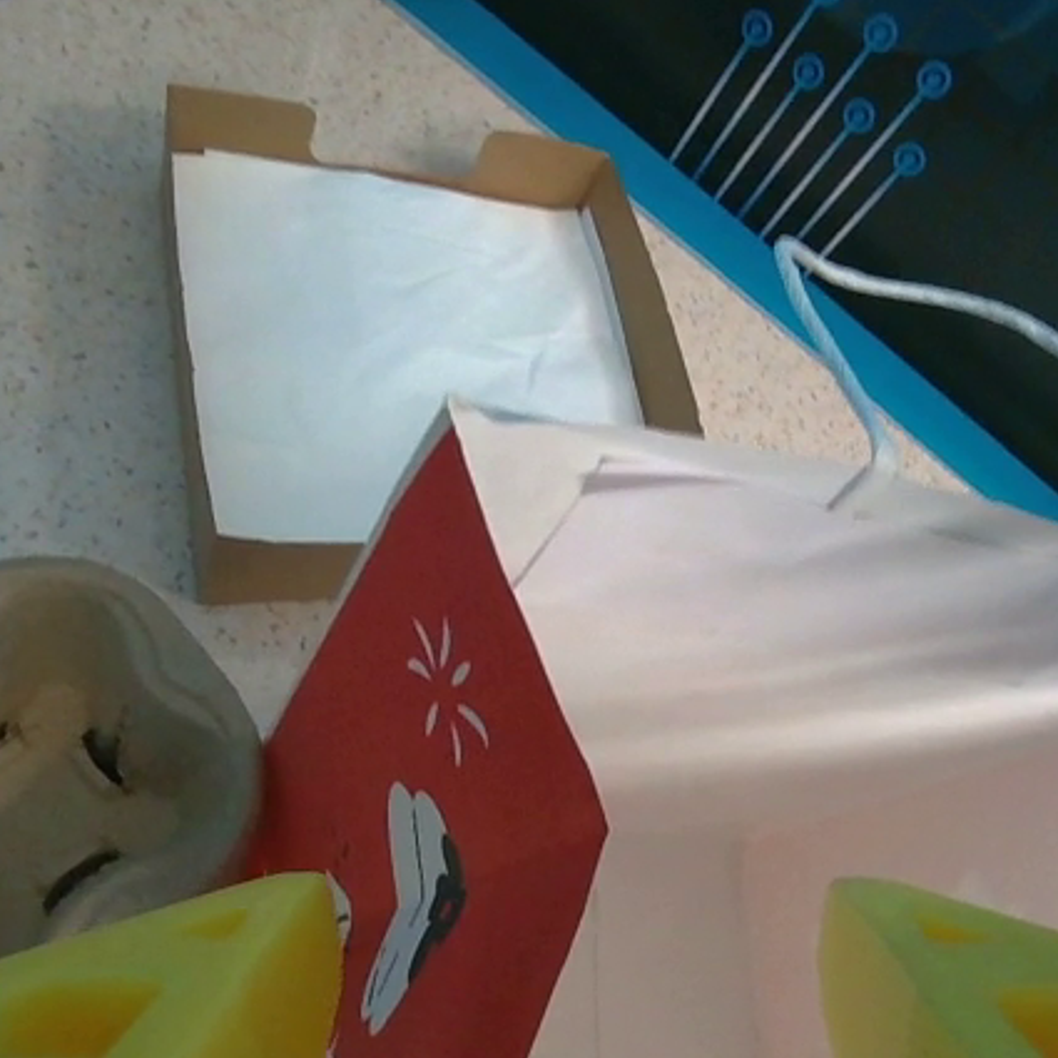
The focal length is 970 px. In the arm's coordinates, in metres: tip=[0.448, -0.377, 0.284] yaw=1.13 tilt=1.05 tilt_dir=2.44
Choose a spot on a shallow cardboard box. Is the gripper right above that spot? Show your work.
Shallow cardboard box: pixel (524, 170)
Going straight down, the gripper lands at: (240, 1053)
Error right in the image ≈ 0.063 m
Error up in the image ≈ 0.390 m
Image right, in the arm's axes = (cos(yaw), sin(yaw)) = (cos(1.13), sin(1.13)) = (0.427, 0.904)
Image up, in the arm's axes = (-sin(yaw), cos(yaw)) = (-0.904, 0.427)
Move = error right * image right + error up * image up = 0.063 * (0.427, 0.904) + 0.390 * (-0.904, 0.427) = (-0.326, 0.223) m
Target = tip + move = (0.448, -0.377) + (-0.326, 0.223) = (0.122, -0.154) m
Distance to move = sqrt((-0.326)^2 + 0.223^2) = 0.395 m
Lined up (within 0.02 m)? 0.395 >= 0.02, so no
